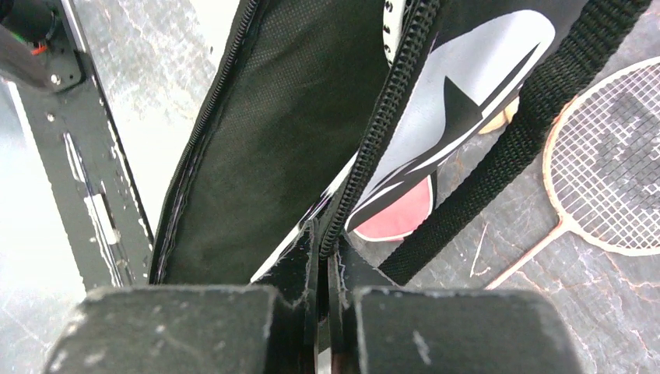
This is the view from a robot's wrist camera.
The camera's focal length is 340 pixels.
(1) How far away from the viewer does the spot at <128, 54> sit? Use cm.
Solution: 46.4 centimetres
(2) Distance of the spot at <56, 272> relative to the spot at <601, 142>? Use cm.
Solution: 71.9 centimetres
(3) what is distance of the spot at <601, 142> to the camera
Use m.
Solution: 0.381 metres
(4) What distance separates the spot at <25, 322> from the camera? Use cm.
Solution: 47.1 centimetres
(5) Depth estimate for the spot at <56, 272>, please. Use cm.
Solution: 46.7 centimetres
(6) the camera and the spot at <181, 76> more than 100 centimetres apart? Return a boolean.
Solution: false
